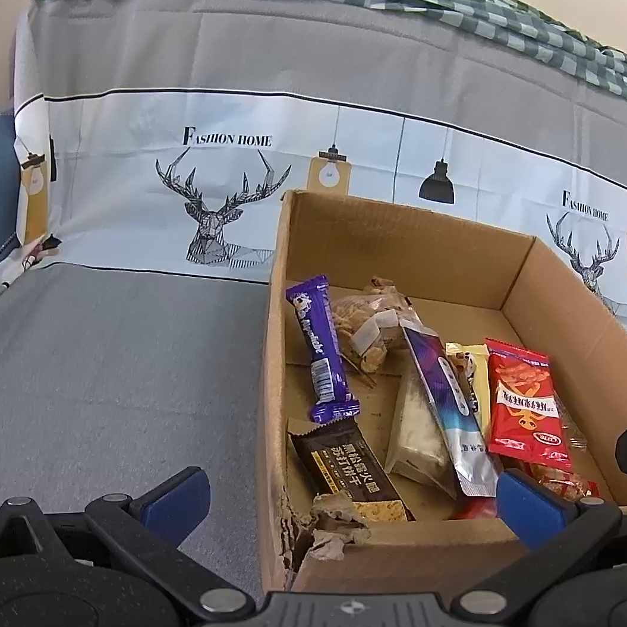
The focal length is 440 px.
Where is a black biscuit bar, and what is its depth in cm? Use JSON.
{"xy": [347, 474], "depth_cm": 26.8}
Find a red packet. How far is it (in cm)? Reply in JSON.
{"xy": [524, 409], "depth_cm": 32.5}
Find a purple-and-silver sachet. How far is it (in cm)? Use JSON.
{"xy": [449, 412], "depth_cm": 30.6}
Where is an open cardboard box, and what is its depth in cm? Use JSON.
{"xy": [564, 302], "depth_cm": 40.6}
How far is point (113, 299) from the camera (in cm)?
41.7
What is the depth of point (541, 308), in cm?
44.1
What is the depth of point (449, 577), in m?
0.181
